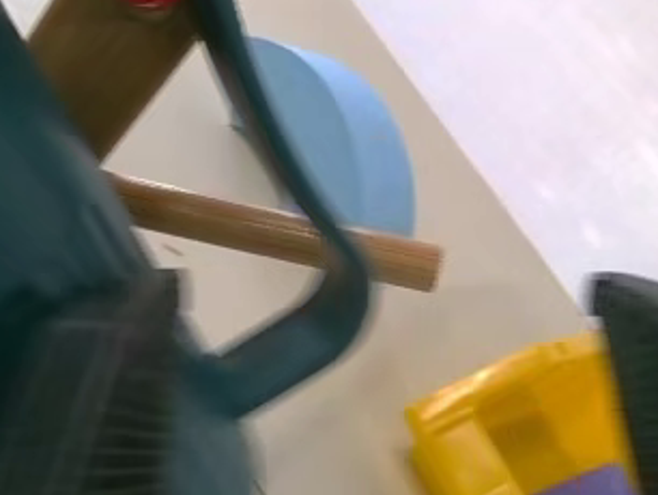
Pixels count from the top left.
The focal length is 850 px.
(1) How far is the surface at (241, 214) away from the surface at (7, 44)? I need it in inches. A rough figure will do.
Solution: About 2 inches.
(2) Could you estimate how far the surface at (80, 7) is from the camera? I need it in inches. A rough figure will do.
Solution: I'd say 5 inches.
(3) I want the one farther from the camera, the surface at (7, 44) or the surface at (213, 203).
Solution: Farther: the surface at (213, 203)
(4) What's the camera depth reading for the surface at (239, 407)? I need it in inches. A rough figure will do.
Solution: Approximately 5 inches.
(5) How far does the surface at (241, 214) lie from the point of view of this shot? I need it in inches. A rough figure will do.
Solution: Around 5 inches.
